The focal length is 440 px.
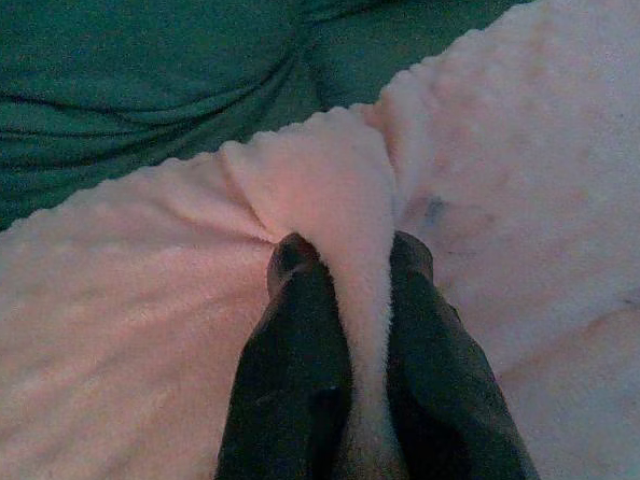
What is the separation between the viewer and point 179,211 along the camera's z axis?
122mm

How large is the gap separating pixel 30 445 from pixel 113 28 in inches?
14.76

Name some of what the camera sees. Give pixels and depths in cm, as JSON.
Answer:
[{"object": "pillow", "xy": [334, 193], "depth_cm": 8.8}]

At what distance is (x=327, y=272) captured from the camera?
74 millimetres

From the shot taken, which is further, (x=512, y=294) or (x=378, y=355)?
(x=512, y=294)

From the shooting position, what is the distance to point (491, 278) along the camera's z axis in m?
0.100

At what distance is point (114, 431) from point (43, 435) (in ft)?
0.061

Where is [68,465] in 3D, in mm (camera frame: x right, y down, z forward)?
(-51, 46, 89)

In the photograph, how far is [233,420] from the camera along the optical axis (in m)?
0.057

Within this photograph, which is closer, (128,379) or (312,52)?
(128,379)

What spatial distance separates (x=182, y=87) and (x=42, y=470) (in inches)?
15.53

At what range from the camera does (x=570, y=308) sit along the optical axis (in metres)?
0.093

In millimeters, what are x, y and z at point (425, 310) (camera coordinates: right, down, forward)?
(15, 10, 65)

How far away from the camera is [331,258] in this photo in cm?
7.6

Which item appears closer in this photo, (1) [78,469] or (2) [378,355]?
(2) [378,355]

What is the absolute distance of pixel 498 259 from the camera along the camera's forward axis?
104 millimetres

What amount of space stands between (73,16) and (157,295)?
350mm

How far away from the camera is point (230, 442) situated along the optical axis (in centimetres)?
5.5
